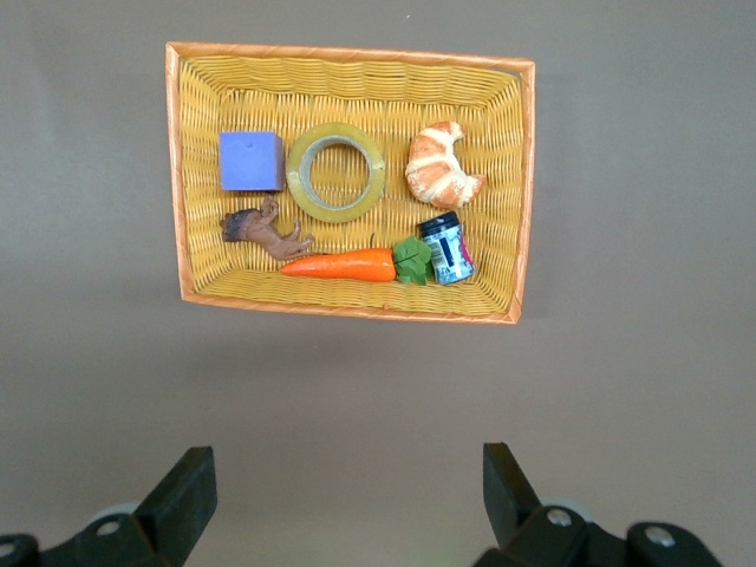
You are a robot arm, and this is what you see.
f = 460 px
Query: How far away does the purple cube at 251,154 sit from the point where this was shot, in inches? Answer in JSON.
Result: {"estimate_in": 19.6}
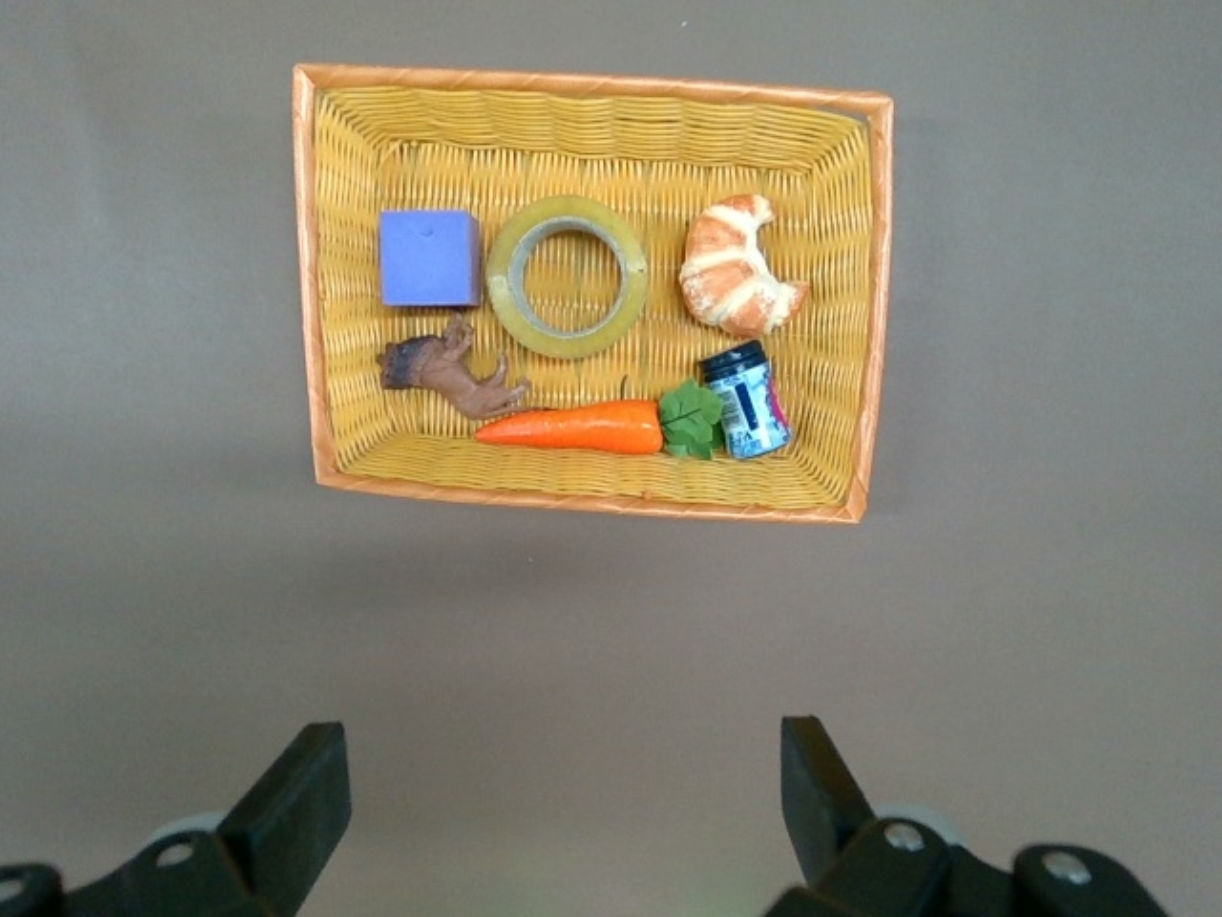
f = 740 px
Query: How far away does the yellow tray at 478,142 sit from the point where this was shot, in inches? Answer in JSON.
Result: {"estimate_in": 20.8}
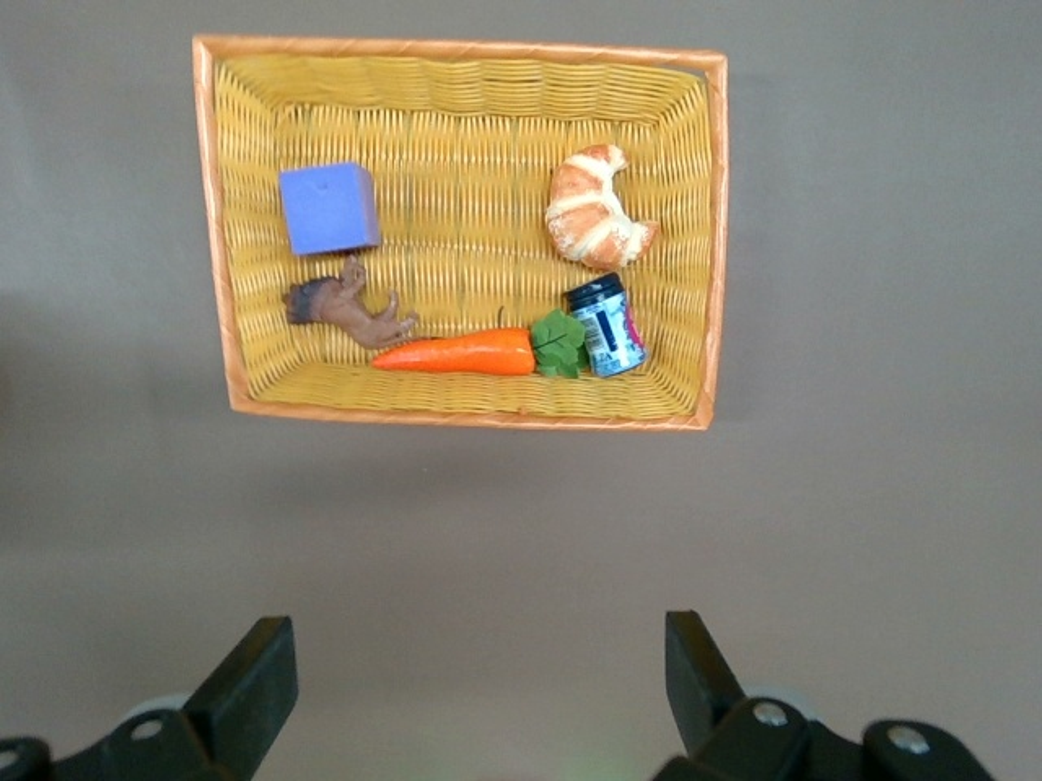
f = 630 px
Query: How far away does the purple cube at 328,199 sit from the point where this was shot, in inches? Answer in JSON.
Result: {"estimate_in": 18.7}
